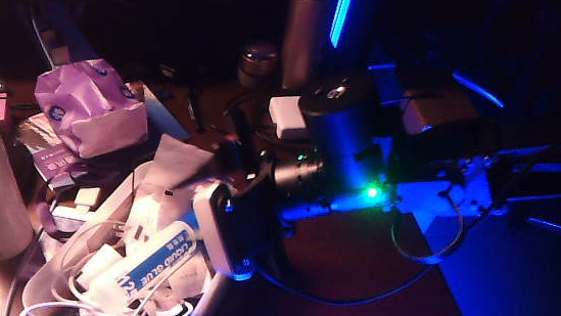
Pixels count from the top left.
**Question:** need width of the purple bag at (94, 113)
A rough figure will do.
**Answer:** Just about 0.12 m.

